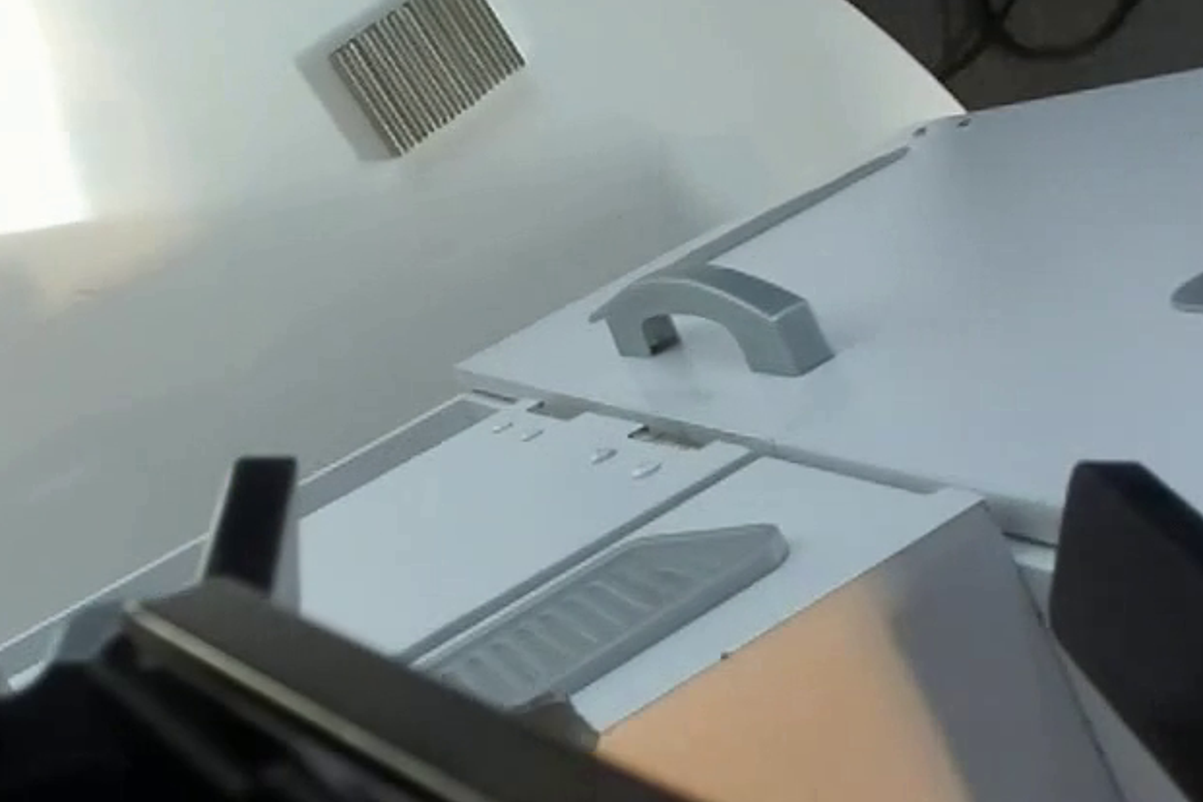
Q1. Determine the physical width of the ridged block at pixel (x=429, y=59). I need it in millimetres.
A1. about 83 mm

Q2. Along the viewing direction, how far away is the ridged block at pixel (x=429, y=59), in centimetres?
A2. about 68.2 cm

